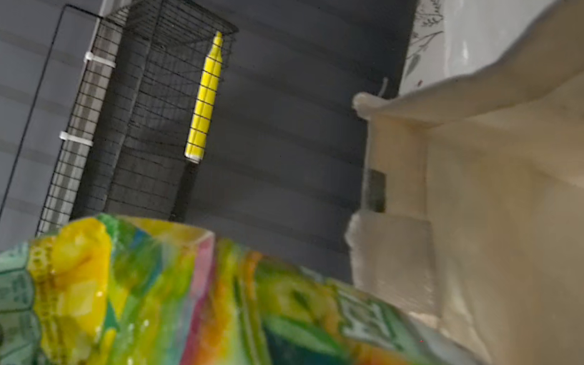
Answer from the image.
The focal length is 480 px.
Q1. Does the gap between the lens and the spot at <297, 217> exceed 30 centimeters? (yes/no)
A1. Yes

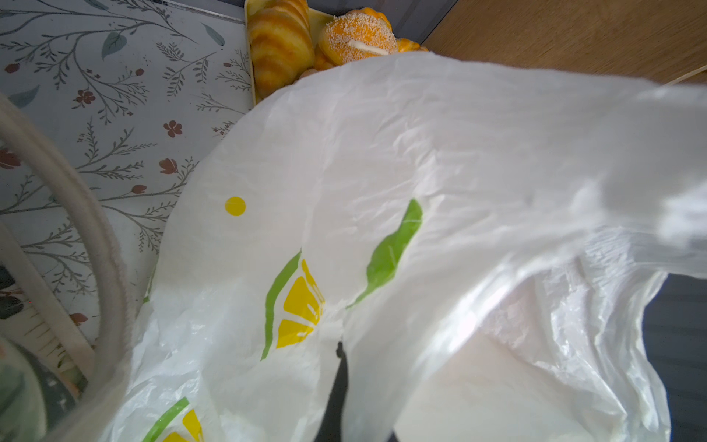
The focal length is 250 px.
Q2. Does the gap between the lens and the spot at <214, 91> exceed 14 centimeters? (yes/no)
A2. Yes

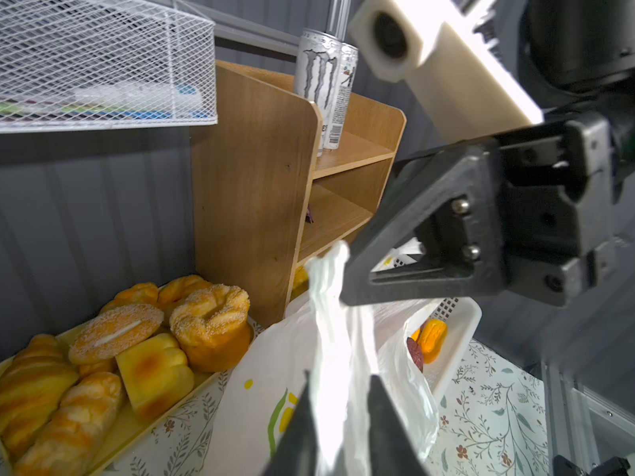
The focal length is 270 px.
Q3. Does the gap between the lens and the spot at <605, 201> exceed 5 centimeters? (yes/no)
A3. Yes

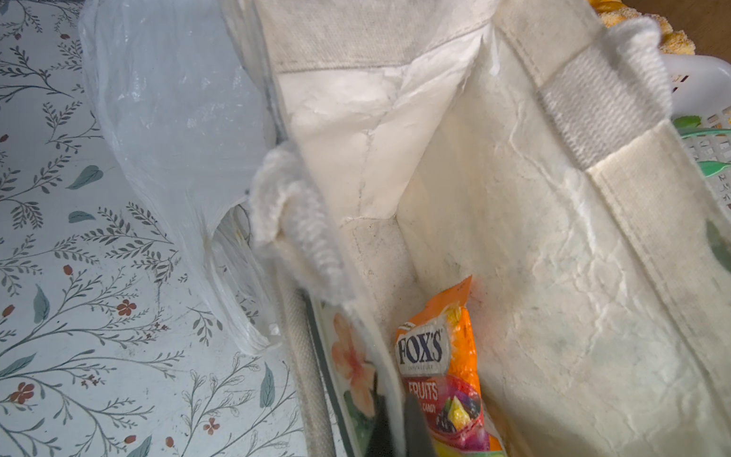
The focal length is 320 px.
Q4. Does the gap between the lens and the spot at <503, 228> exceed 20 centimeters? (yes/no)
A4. No

